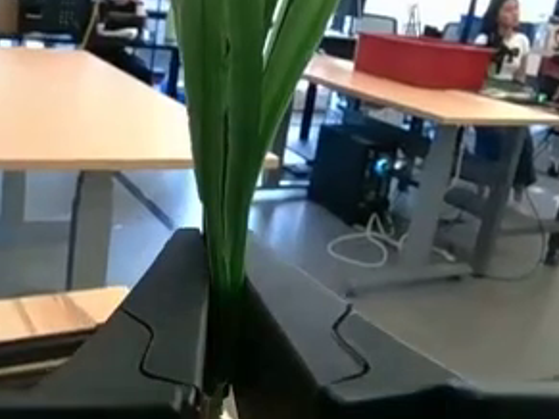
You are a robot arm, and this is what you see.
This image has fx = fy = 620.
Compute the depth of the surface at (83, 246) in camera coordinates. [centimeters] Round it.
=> 165 cm
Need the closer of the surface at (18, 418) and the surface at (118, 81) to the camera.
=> The surface at (18, 418)
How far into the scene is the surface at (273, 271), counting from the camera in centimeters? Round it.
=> 9 cm
